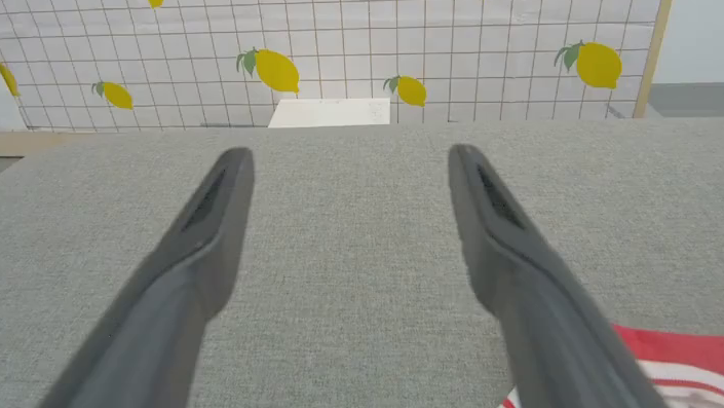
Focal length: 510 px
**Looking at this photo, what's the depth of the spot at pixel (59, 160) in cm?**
43.8 cm

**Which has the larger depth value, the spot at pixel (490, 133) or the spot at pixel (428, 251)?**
the spot at pixel (490, 133)

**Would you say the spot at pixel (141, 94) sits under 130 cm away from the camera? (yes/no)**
yes

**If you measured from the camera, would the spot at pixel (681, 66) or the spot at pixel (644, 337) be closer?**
the spot at pixel (644, 337)

